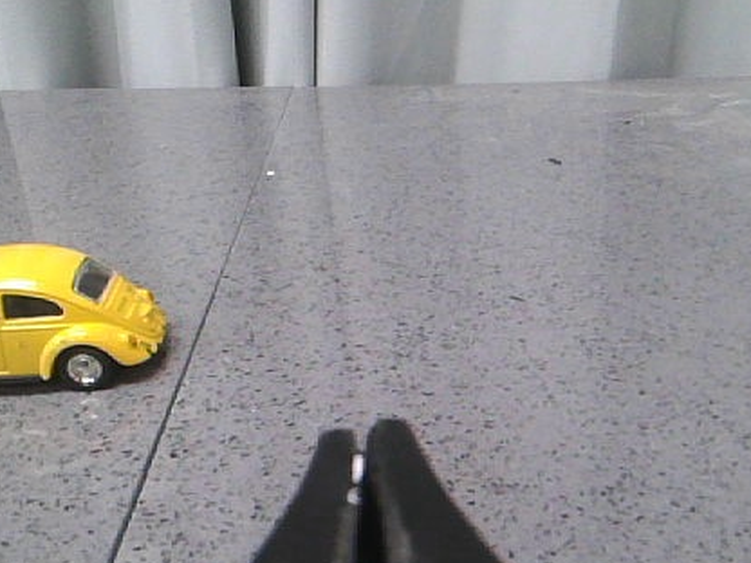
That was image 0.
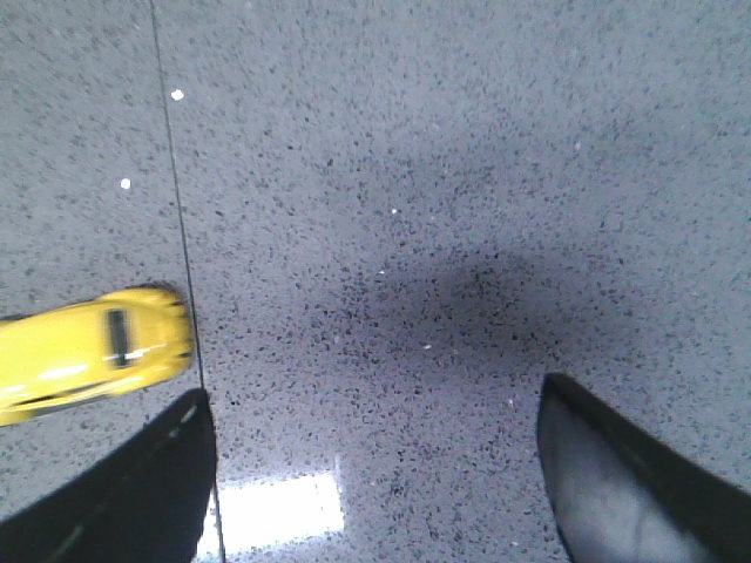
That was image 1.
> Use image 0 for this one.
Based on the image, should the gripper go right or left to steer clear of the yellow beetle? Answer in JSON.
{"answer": "right"}
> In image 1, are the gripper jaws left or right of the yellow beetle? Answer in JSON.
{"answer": "right"}
